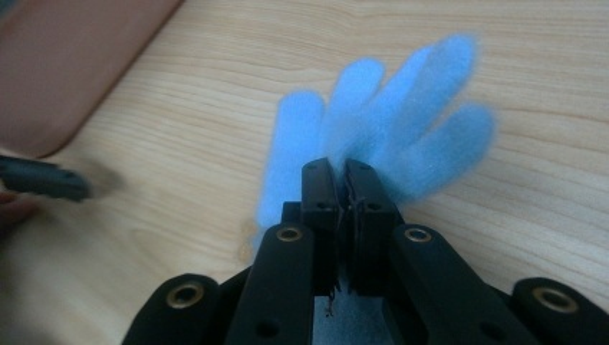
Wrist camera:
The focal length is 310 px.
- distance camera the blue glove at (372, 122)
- Maybe 0.148 m.
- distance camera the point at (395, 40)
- Maybe 0.183 m.
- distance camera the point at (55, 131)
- Maybe 0.216 m.
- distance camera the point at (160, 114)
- Maybe 0.213 m.
